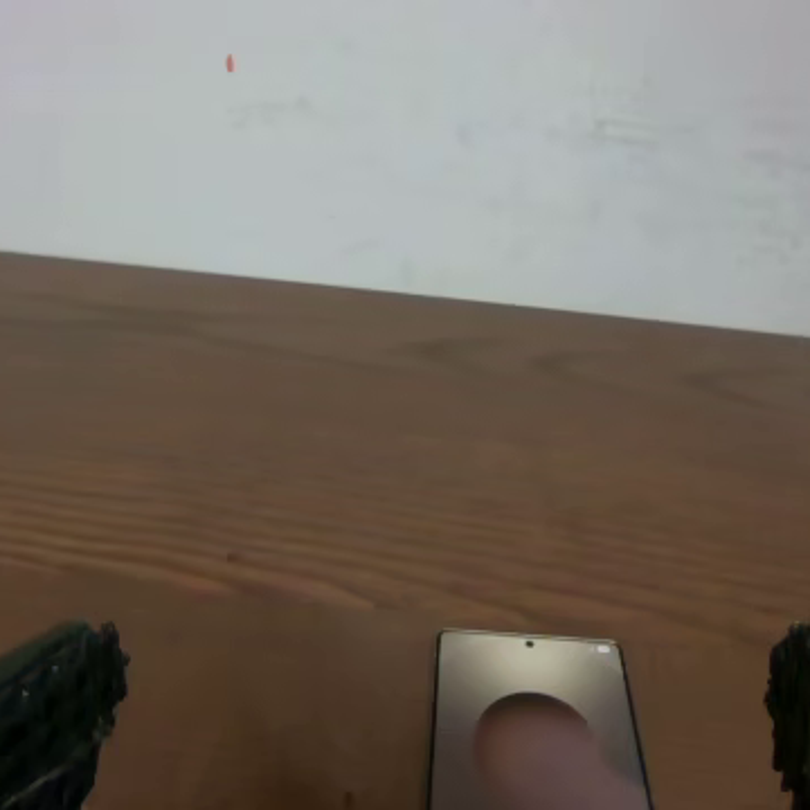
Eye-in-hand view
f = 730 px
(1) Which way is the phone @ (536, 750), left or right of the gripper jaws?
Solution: right
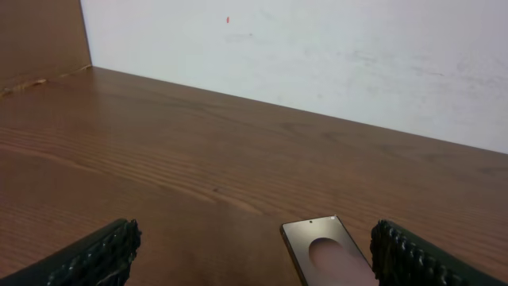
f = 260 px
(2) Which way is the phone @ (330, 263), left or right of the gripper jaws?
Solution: right
